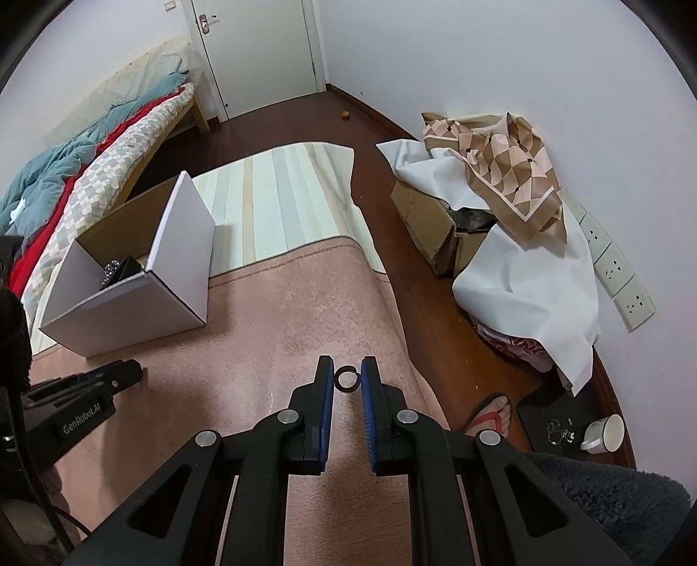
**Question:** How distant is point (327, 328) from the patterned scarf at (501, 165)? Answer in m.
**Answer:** Around 0.582 m

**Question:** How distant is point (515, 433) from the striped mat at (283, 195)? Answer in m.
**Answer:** Around 0.633 m

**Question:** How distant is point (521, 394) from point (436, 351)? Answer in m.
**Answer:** Around 0.246 m

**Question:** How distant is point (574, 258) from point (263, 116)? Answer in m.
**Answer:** Around 2.070 m

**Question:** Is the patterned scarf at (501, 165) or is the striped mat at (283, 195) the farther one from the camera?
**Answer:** The patterned scarf

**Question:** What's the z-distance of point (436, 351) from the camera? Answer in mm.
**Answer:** Around 601 mm

